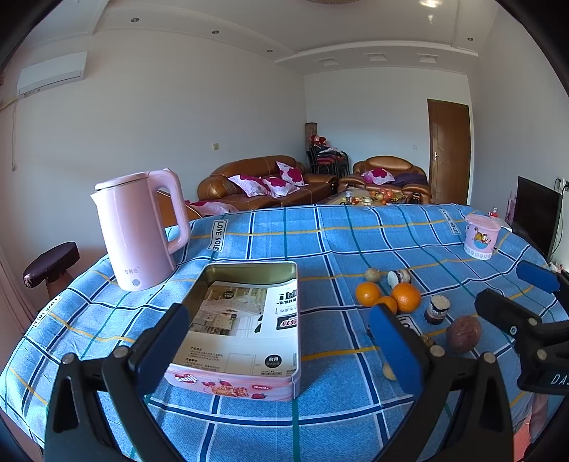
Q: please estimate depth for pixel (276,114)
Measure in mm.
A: Approx. 3384 mm
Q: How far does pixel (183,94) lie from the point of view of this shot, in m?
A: Approx. 1.973 m
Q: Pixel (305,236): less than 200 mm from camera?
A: No
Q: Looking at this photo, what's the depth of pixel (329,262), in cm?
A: Approx. 40.2 cm
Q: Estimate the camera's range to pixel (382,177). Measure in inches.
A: Approx. 119.8 in
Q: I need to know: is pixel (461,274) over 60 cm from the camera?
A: No
